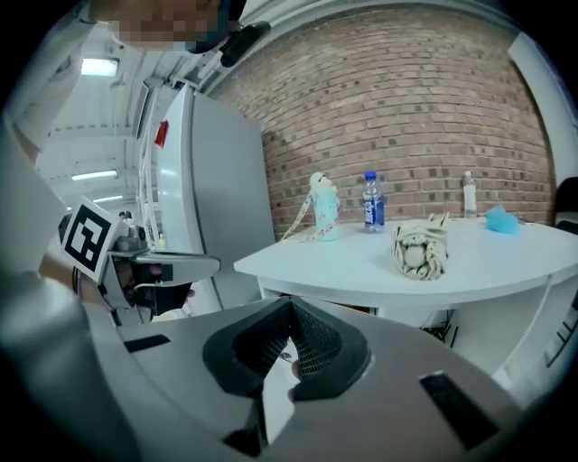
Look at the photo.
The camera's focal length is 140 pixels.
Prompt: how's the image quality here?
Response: It's bright and readable, but there's strong fisheye distortion with dark corners, and the near edges are blurry.

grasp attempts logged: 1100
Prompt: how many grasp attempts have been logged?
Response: 1100 grasp attempts have been logged.

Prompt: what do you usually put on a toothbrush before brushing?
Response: Toothpaste

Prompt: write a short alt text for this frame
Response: Fisheye view past a dark gripper toward a white table with bottles and a bundled cloth-like item in front of a brick wall.

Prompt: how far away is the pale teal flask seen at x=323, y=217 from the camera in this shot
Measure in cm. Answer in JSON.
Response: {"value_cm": 41.2}

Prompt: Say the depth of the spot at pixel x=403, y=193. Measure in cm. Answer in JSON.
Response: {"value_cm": 55.4}

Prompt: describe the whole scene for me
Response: A gripper with black ridged jaws is in the foreground, facing a white table with a few bottles, a patterned bundle and a blue item on it. Behind the table is a brick wall, with a tall grey cabinet-like unit to the left. Further left there's a white ceiling with strip lights, and part of a person shows at the top.

